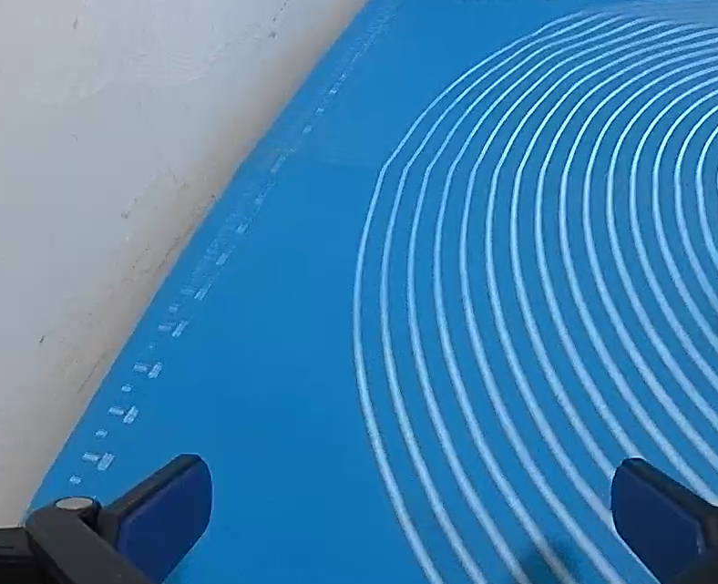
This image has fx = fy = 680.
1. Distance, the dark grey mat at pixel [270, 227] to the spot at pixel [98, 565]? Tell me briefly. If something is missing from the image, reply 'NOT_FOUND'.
NOT_FOUND
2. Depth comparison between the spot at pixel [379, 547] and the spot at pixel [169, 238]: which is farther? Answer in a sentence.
Ranking the spot at pixel [379, 547] and the spot at pixel [169, 238] by depth, the farther comes out as the spot at pixel [169, 238].
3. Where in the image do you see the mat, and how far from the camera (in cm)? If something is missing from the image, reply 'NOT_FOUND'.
[505, 220], 26.0 centimeters
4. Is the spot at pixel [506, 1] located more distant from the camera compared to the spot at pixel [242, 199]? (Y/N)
Y
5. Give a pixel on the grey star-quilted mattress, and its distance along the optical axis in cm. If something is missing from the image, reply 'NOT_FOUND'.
NOT_FOUND
